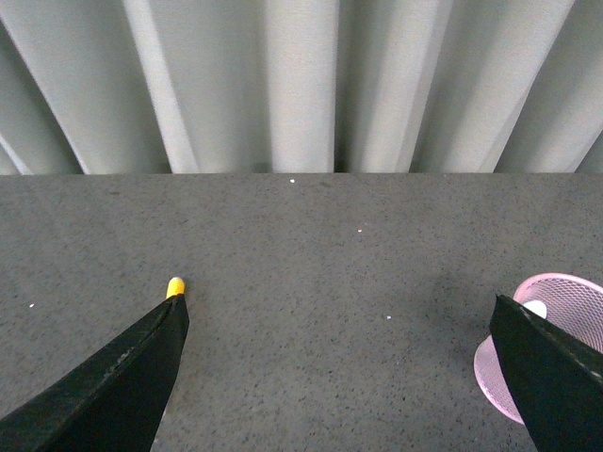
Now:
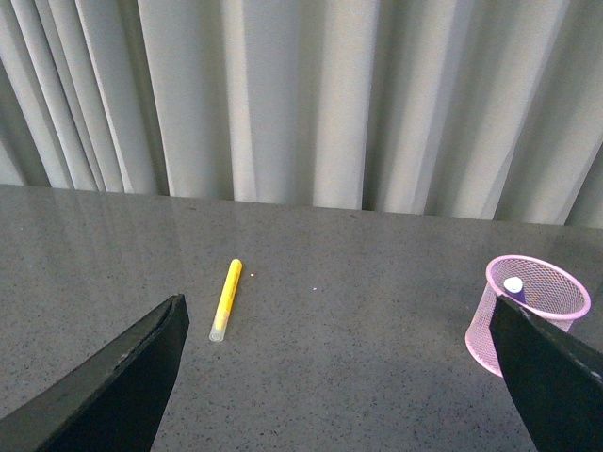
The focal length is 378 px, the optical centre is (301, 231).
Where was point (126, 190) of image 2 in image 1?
[22, 171]
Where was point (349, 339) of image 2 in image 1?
[330, 389]
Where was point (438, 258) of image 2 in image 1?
[433, 240]
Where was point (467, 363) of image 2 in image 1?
[479, 406]
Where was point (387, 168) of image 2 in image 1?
[364, 118]
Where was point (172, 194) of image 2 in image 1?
[87, 171]
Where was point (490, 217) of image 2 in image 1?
[490, 170]
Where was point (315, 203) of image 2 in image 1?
[275, 168]
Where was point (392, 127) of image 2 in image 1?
[369, 64]
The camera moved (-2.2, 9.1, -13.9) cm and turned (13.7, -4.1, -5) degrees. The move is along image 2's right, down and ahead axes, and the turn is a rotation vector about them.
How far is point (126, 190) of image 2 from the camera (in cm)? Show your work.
Same point in image 1: (22, 171)
Lens distortion: small
With the camera's turn undone = (22, 171) rotated by (-13.7, 4.1, 5) degrees = (68, 241)
Shift in x = 68 − 126 = -58 px
Pixels from centre = 68 − 301 = -233 px
Depth = (focal length × move right − pixels from centre × move ahead) / shift = (378 × (-2.2) − (-233) × (-13.9)) / (-58) = (-831.6 − 3238.7) / (-58) = -4070.3 / (-58) = 70.2 cm
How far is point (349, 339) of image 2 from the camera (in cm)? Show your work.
Same point in image 1: (330, 389)
Lens distortion: small
With the camera's turn undone = (330, 389) rotated by (-13.7, 4.1, 5) degrees = (343, 515)
Shift in y = 515 − 339 = 176 px
Pixels from centre = 515 − 231 = 284 px
Depth = (focal length × move down − pixels from centre × move ahead) / shift = (378 × 9.1 − 284 × (-13.9)) / 176 = (3439.8 − (-3947.6)) / 176 = 7387.4 / 176 = 42.0 cm
